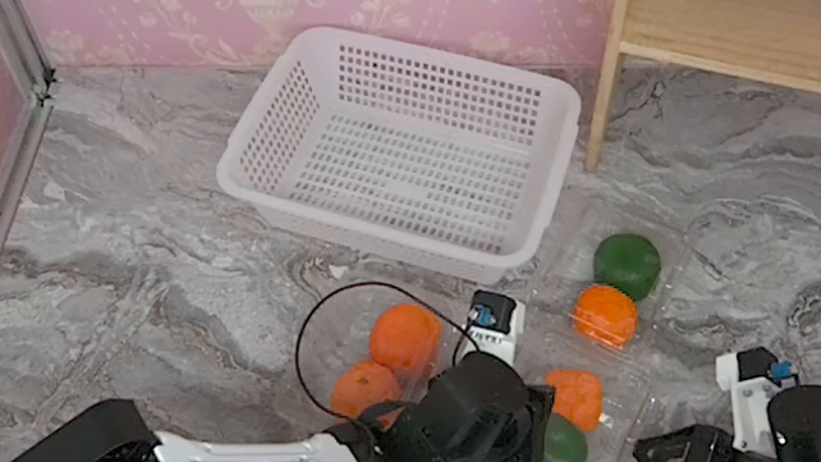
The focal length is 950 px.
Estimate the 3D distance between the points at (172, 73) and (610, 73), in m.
0.581
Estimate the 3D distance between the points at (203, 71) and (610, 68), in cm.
55.0
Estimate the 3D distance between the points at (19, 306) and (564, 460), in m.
0.596
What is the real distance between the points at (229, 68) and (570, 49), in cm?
44.7
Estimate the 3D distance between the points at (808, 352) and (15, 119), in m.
1.008
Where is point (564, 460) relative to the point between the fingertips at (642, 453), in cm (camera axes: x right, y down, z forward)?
-7.4, -0.2, -2.4
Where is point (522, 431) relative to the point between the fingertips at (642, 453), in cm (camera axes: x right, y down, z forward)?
-12.5, -7.1, -18.0
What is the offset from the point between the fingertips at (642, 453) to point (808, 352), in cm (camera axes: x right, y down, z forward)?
19.6, -6.9, 11.5
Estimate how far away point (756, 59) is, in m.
0.952
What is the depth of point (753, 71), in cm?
93.8
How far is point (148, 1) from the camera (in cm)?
118.4
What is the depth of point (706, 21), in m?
0.985
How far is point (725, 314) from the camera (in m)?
1.007
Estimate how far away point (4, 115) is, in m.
1.206
